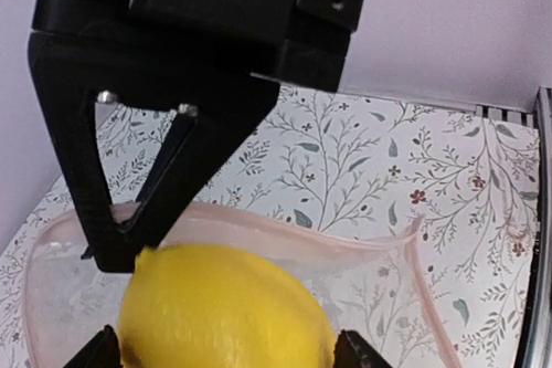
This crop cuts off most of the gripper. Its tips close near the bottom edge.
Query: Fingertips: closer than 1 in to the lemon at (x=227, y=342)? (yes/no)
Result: yes
